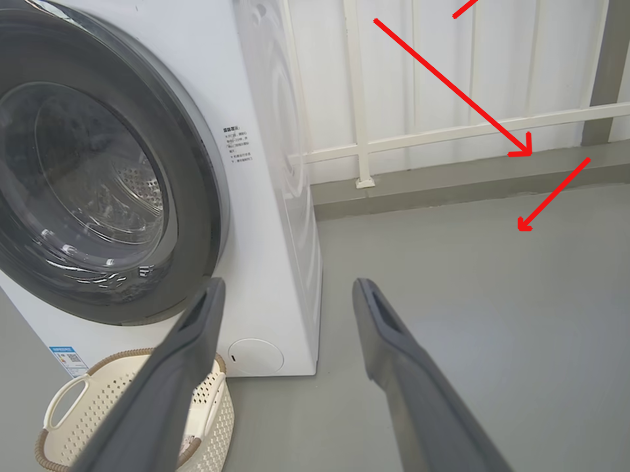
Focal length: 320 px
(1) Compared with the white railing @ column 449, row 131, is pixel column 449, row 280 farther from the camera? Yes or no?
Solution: No.
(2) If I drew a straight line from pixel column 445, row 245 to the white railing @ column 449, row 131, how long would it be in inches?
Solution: 15.5
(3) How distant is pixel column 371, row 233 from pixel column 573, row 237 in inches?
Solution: 20.2
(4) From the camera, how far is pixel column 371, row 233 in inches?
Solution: 41.3
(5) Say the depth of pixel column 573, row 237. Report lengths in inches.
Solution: 35.1
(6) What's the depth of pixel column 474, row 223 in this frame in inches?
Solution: 41.1
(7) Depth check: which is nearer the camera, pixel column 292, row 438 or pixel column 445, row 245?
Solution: pixel column 292, row 438
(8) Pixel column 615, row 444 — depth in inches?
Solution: 17.8
